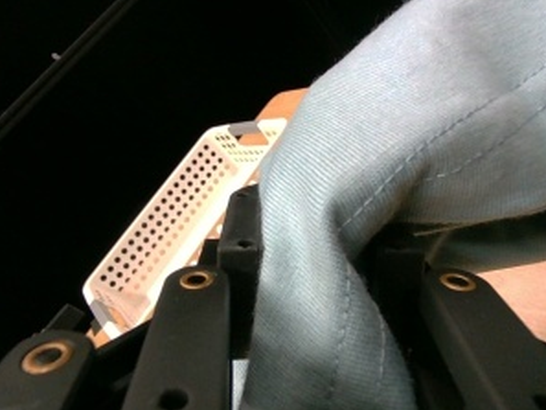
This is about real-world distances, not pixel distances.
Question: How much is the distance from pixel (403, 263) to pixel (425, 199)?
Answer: 1.5 cm

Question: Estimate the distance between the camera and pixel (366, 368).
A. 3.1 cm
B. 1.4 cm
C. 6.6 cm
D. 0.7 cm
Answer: C

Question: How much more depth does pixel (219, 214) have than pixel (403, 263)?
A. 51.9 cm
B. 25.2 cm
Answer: A

